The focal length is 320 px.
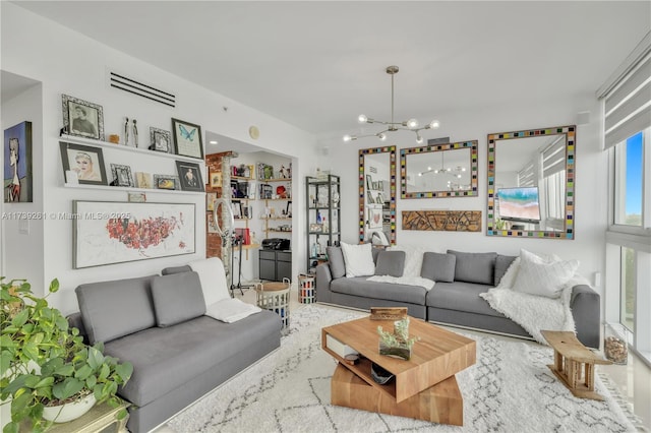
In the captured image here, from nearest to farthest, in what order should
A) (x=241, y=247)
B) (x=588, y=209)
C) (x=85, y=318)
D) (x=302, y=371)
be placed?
(x=85, y=318), (x=302, y=371), (x=588, y=209), (x=241, y=247)

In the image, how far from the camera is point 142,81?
296 cm

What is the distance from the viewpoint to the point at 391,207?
195 inches

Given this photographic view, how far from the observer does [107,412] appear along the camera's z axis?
1493 mm

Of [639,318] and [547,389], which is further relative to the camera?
[639,318]

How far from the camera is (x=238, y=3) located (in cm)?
216

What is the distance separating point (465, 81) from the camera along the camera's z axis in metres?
3.40

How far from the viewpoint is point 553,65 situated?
3035 mm

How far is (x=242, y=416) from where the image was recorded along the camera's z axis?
2002 mm

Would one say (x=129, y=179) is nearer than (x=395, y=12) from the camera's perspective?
No

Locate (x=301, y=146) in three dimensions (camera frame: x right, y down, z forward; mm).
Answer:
(-394, -1149, 5223)

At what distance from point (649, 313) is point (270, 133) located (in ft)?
14.9

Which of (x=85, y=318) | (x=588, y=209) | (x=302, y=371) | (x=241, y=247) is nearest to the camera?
(x=85, y=318)

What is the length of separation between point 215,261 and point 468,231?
10.9ft

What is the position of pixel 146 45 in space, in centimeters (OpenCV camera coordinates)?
(-151, -145, 269)

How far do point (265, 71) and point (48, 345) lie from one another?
9.25 ft

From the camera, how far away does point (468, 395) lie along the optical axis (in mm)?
2213

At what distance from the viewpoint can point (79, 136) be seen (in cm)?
247

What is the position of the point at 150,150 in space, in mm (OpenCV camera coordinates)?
(-1630, -610, 2943)

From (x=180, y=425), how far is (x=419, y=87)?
12.2ft

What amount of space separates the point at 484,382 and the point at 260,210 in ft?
15.2

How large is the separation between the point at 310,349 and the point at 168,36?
9.67ft
